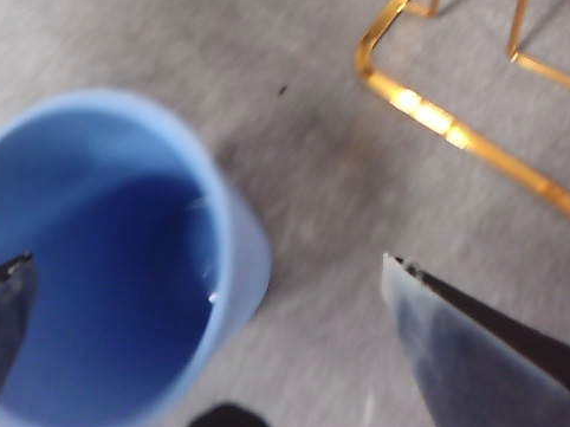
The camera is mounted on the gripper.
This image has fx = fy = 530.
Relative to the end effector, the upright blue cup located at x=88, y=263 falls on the left.
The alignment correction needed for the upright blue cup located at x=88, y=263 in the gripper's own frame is 4.7 cm left and 2.9 cm down.
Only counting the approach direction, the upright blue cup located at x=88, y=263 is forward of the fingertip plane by 5.0 cm.
